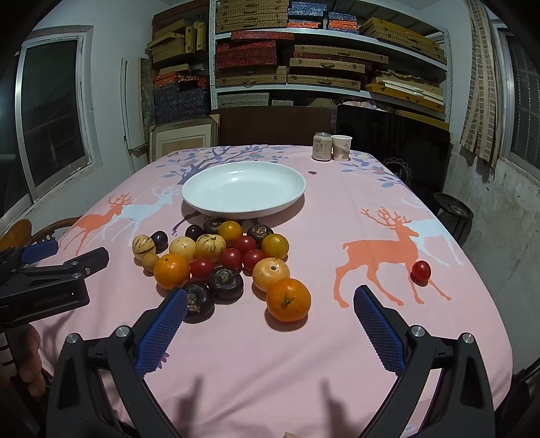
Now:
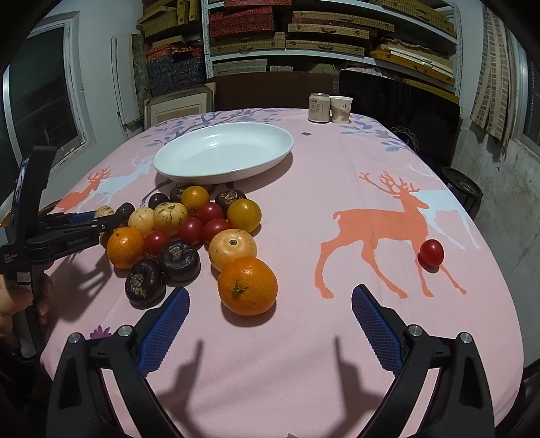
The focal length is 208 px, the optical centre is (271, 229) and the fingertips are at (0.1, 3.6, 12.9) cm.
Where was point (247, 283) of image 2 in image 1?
[293, 296]
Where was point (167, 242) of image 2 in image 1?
[212, 267]
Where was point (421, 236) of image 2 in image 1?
[412, 258]
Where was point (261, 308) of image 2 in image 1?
[301, 315]
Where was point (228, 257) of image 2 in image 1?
[271, 279]
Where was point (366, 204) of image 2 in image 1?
[367, 236]
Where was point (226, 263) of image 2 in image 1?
[271, 284]
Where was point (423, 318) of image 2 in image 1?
[419, 320]
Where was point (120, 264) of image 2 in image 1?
[169, 285]
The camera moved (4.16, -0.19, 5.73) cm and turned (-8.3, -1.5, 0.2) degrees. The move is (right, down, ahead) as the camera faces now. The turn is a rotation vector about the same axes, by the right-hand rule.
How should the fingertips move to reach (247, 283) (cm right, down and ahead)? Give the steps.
In image 1: (293, 296)
Lens distortion: small
Without the rotation = (293, 296) rotated by (8.3, 1.5, -0.2) degrees = (298, 264)
Disparity in x = 298 - 247 = 51 px
Pixels from centre = 298 - 271 = 27 px
Depth = (focal length * move right - pixels from centre * move ahead) / disparity = (208 * 4.16 - 27 * 5.73) / 51 = (865.28 - 154.71) / 51 = 710.57 / 51 = 13.9 cm
Right of the camera = (x - centre x) * depth / focal length = (247 - 271) * 13.9 / 208 = -1.6 cm
Down from the camera = (y - centre y) * depth / focal length = (283 - 229) * 13.9 / 208 = 3.6 cm
Offset = (right, down, depth) - fingertips = (-1.6, 3.6, 13.9) - (0.1, 3.6, 12.9) = (-1.7, 0.0, 1.0) cm
If I closed now, would that point be between the fingertips? maybe
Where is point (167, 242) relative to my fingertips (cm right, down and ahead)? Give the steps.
In image 1: (212, 267)
Lens distortion: too large to triangulate
Depth: about 19.5 cm
Right of the camera: about -10.7 cm
Down from the camera: about 1.3 cm
Offset = (right, down, depth) - fingertips = (-10.7, 1.3, 19.5) - (0.1, 3.6, 12.9) = (-10.8, -2.3, 6.6) cm
If I closed now, would that point be between the fingertips? no
